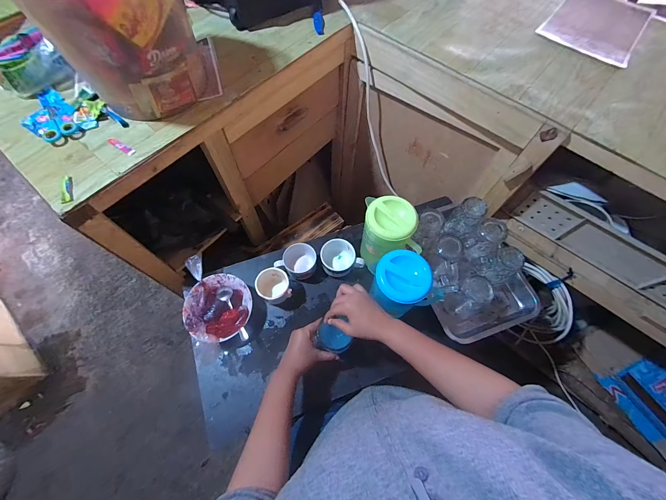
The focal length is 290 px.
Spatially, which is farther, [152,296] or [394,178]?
[152,296]

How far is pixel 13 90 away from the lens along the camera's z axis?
2.012 feet

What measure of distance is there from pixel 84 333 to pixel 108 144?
1355mm

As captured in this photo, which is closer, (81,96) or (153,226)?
(81,96)

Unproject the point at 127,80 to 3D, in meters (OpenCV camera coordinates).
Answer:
(-0.361, -0.296, 0.509)

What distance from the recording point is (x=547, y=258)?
2.850 feet

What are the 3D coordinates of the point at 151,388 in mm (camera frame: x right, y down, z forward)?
(-862, 659, 1379)

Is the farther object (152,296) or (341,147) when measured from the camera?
(152,296)

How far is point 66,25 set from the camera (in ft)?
1.401

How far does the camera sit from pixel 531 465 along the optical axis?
0.789ft

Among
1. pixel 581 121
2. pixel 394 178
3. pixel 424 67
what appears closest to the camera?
pixel 581 121

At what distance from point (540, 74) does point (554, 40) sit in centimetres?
13.4

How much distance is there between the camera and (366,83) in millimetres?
847

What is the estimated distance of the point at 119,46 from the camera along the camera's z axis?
46.0cm

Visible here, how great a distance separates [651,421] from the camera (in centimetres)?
110.3

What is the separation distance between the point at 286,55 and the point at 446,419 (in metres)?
0.777

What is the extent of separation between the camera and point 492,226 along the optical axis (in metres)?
0.698

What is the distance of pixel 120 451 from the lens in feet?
4.284

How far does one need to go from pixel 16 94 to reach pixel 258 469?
0.882 meters

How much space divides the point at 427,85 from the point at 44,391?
78.72 inches

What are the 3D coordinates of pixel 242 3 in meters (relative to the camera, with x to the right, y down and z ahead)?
(-0.208, -0.567, 0.668)

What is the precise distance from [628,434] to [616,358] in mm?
341

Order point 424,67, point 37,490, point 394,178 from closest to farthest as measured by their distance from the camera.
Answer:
point 424,67, point 394,178, point 37,490
